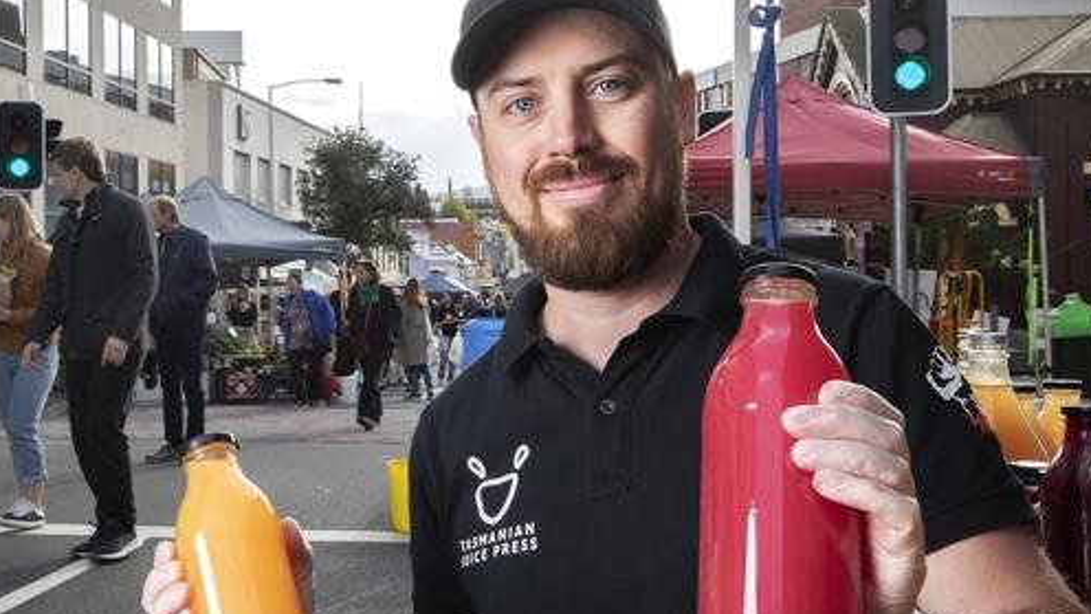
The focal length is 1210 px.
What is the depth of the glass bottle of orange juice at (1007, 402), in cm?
283.2
